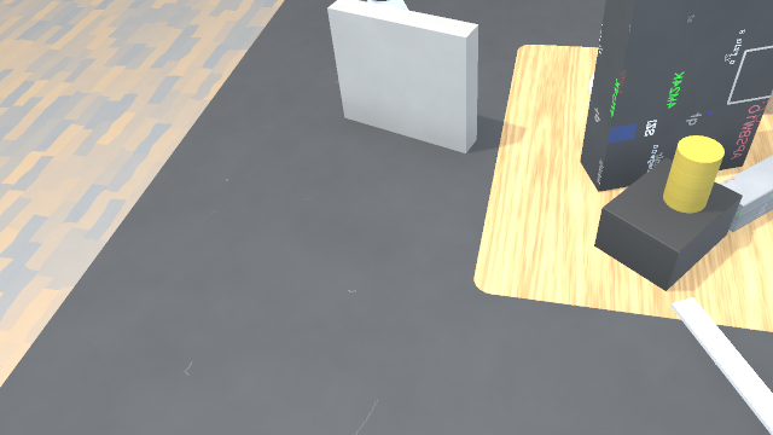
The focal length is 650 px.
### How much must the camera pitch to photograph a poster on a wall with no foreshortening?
44°

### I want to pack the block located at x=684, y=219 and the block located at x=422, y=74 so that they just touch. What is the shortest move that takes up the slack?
0.150 meters

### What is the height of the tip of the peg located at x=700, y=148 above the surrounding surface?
0.046 meters

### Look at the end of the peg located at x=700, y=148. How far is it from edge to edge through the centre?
0.029 meters

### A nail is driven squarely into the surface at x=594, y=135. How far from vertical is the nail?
90°

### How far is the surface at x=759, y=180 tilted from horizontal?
0°

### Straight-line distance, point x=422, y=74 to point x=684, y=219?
0.240 meters

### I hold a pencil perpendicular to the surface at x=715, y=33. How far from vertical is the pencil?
90°

